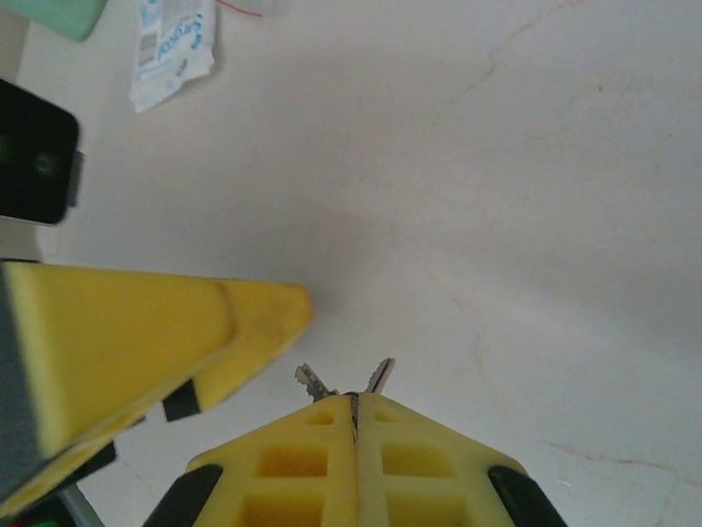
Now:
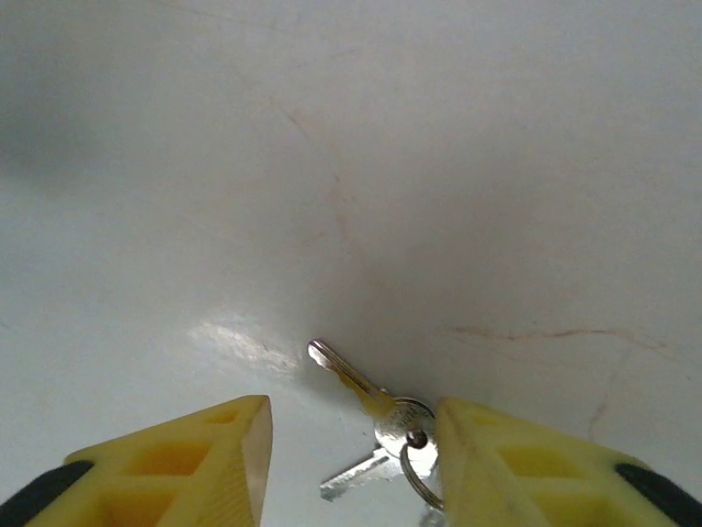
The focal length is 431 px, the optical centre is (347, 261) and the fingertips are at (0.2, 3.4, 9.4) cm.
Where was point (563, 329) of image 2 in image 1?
[626, 458]
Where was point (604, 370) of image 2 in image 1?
[659, 495]
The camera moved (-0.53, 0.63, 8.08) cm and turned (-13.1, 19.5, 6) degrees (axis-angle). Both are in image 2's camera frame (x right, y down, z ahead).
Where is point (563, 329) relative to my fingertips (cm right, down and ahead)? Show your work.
Match in image 1: (626, 458)
Lens distortion: small
With the camera's turn undone = (626, 458) rotated by (13.1, -19.5, -6) degrees = (450, 313)
Shift in x = 450 - 563 = -113 px
Pixels from centre = 450 - 347 = 103 px
Depth = (focal length × move right - pixels from centre × move ahead) / shift = (431 × (-0.53) - 103 × 8.08) / (-113) = (-228.43 - 832.24) / (-113) = -1060.67 / (-113) = 9.4 cm
Right of the camera = (x - centre x) × depth / focal length = (563 - 347) × 9.4 / 431 = 4.7 cm
Down from the camera = (y - centre y) × depth / focal length = (329 - 261) × 9.4 / 431 = 1.5 cm
From the fingertips = (right, down, depth) - fingertips = (4.7, 1.5, 9.4) - (0.2, 3.4, 9.4) = (4.5, -1.9, 0.0) cm
Between the fingers? maybe
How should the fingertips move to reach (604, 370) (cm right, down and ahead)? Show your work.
Match in image 1: (659, 495)
Lens distortion: small
With the camera's turn undone = (659, 495) rotated by (13.1, -19.5, -6) degrees = (472, 335)
Shift in x = 472 - 604 = -132 px
Pixels from centre = 472 - 347 = 125 px
Depth = (focal length × move right - pixels from centre × move ahead) / shift = (431 × (-0.53) - 125 × 8.08) / (-132) = (-228.43 - 1010) / (-132) = -1238.43 / (-132) = 9.4 cm
Right of the camera = (x - centre x) × depth / focal length = (604 - 347) × 9.4 / 431 = 5.6 cm
Down from the camera = (y - centre y) × depth / focal length = (370 - 261) × 9.4 / 431 = 2.4 cm
From the fingertips = (right, down, depth) - fingertips = (5.6, 2.4, 9.4) - (0.2, 3.4, 9.4) = (5.4, -1.0, 0.0) cm
Between the fingers? no
